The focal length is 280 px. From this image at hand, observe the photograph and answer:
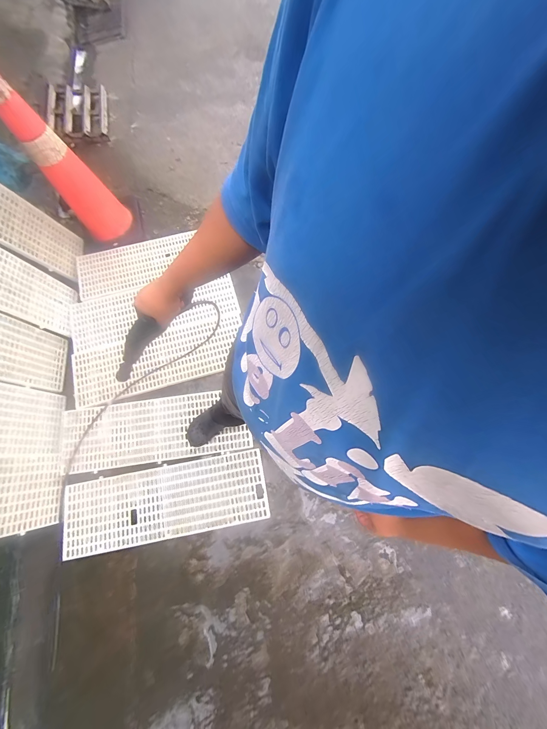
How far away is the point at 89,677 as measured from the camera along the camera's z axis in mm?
1131

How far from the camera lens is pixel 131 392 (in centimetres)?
142.5

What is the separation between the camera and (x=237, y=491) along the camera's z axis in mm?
1282

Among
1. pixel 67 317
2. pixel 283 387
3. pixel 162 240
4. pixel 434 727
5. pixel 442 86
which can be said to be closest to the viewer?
pixel 442 86

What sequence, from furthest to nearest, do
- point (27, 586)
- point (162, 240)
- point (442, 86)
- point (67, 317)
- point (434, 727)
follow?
1. point (162, 240)
2. point (67, 317)
3. point (27, 586)
4. point (434, 727)
5. point (442, 86)

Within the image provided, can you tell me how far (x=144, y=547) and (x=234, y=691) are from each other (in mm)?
641

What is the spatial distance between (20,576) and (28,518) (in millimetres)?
315

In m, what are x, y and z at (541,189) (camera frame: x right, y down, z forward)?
(0.096, -0.063, 0.100)

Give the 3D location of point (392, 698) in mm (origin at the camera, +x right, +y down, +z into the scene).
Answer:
(472, 1323, 1099)

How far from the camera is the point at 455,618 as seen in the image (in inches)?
45.88

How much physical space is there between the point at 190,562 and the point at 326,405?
1.346 metres

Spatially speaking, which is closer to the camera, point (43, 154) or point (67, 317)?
point (43, 154)

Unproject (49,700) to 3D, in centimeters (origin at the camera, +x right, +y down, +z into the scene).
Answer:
(-90.0, 134.7, 111.4)

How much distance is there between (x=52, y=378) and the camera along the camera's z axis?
4.719 ft

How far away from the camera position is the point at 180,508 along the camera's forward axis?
1248 millimetres

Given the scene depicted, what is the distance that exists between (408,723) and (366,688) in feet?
0.597

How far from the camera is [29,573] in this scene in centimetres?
125.6

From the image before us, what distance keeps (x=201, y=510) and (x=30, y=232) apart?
166.8 cm

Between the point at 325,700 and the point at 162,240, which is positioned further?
the point at 162,240

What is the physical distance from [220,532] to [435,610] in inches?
38.07

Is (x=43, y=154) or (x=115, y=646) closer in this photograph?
(x=115, y=646)

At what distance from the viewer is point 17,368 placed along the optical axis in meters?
1.291

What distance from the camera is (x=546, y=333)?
0.375ft
